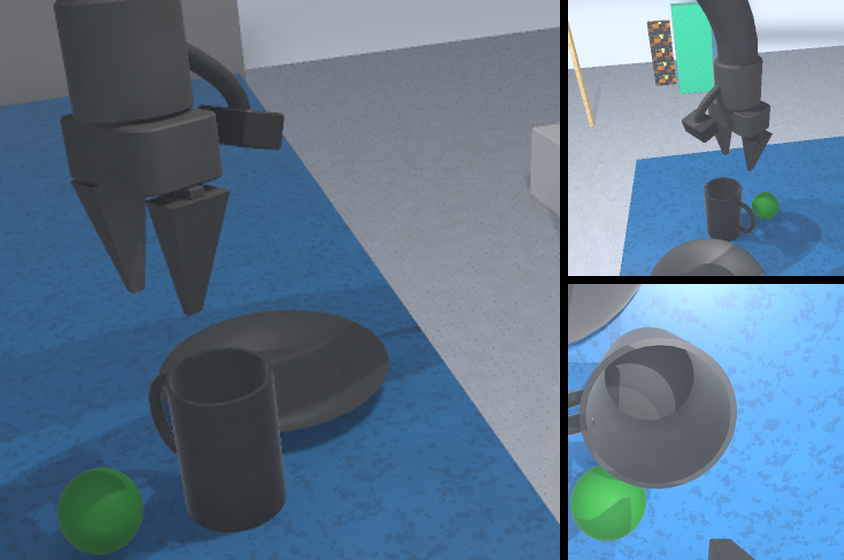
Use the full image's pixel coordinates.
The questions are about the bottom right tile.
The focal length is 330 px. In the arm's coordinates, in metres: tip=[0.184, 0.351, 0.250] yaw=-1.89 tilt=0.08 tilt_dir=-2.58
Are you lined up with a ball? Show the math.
Ball: at (606, 505)
Going straight down, the gripper lands at: (626, 406)
Offset right in the image ≈ -0.012 m
Offset up in the image ≈ -0.055 m
Image right, in the arm's axes = (cos(yaw), sin(yaw)) = (cos(-1.89), sin(-1.89)) = (-0.314, -0.949)
Image up, in the arm's axes = (-sin(yaw), cos(yaw)) = (0.949, -0.314)
Move = offset right × image right + offset up × image up = -0.012 × (-0.314, -0.949) + (-0.055) × (0.949, -0.314) = (-0.048, 0.029) m
Target = tip + move = (0.184, 0.351) + (-0.048, 0.029) = (0.136, 0.380) m
Distance to move = √((-0.048)² + 0.029²) = 0.056 m
Lined up (within 0.02 m)? 0.056 ≥ 0.02, so no
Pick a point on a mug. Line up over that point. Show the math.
Mug: at (649, 410)
Going straight down, the gripper lands at: (626, 406)
Offset right in the image ≈ 0.018 m
Offset up in the image ≈ -0.004 m
Image right, in the arm's axes = (cos(yaw), sin(yaw)) = (cos(-1.89), sin(-1.89)) = (-0.314, -0.949)
Image up, in the arm's axes = (-sin(yaw), cos(yaw)) = (0.949, -0.314)
Move = offset right × image right + offset up × image up = 0.018 × (-0.314, -0.949) + (-0.004) × (0.949, -0.314) = (-0.009, -0.016) m
Target = tip + move = (0.184, 0.351) + (-0.009, -0.016) = (0.175, 0.335) m
Distance to move = √((-0.009)² + (-0.016)²) = 0.018 m
Lined up before the move (within 0.02 m)? 0.018 < 0.02, so yes
